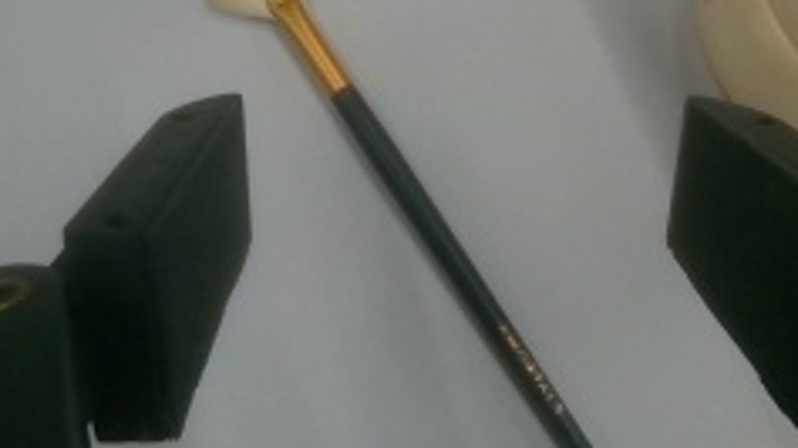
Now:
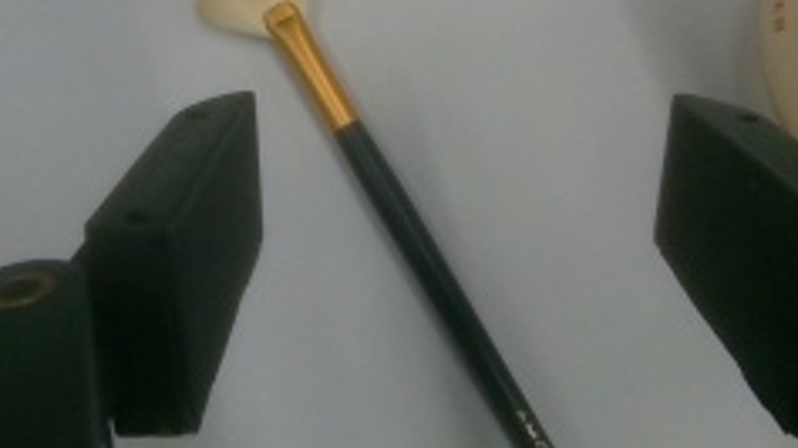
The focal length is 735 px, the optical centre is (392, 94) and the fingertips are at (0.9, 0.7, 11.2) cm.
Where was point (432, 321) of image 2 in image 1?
[440, 280]
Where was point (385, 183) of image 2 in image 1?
[381, 144]
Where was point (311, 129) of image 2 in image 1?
[311, 98]
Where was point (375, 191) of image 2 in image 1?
[373, 151]
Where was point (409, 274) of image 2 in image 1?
[411, 230]
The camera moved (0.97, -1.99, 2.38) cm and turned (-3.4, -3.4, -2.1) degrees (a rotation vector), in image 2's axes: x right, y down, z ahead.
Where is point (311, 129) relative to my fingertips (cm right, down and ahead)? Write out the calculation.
Same point in image 1: (311, 98)
Lens distortion: small
Without the rotation = (311, 98) rotated by (3.4, 3.4, 2.1) degrees = (356, 52)
Shift in y = 52 − 129 = -77 px
Pixels from centre = 52 − 94 = -42 px
Depth = (focal length × move down − pixels from centre × move ahead) / shift = (735 × (-1.99) − (-42) × 2.38) / (-77) = (-1462.65 − (-99.96)) / (-77) = -1362.69 / (-77) = 17.7 cm
Right of the camera = (x − centre x) × depth / focal length = (311 − 392) × 17.7 / 735 = -2.0 cm
Down from the camera = (y − centre y) × depth / focal length = (129 − 94) × 17.7 / 735 = 0.8 cm
From the fingertips = (right, down, depth) − fingertips = (-2.0, 0.8, 17.7) − (0.9, 0.7, 11.2) = (-2.9, 0.1, 6.5) cm
Between the fingers? no
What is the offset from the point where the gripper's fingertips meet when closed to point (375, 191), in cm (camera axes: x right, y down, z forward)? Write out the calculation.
Same point in image 1: (373, 151)
Lens distortion: small
Without the rotation = (373, 151) rotated by (3.4, 3.4, 2.1) degrees = (415, 107)
Shift in y = 107 − 191 = -84 px
Pixels from centre = 107 − 94 = 13 px
Depth = (focal length × move down − pixels from centre × move ahead) / shift = (735 × (-1.99) − 13 × 2.38) / (-84) = (-1462.65 − 30.94) / (-84) = -1493.59 / (-84) = 17.8 cm
Right of the camera = (x − centre x) × depth / focal length = (375 − 392) × 17.8 / 735 = -0.4 cm
Down from the camera = (y − centre y) × depth / focal length = (191 − 94) × 17.8 / 735 = 2.3 cm
From the fingertips = (right, down, depth) − fingertips = (-0.4, 2.3, 17.8) − (0.9, 0.7, 11.2) = (-1.3, 1.6, 6.6) cm
Between the fingers? no
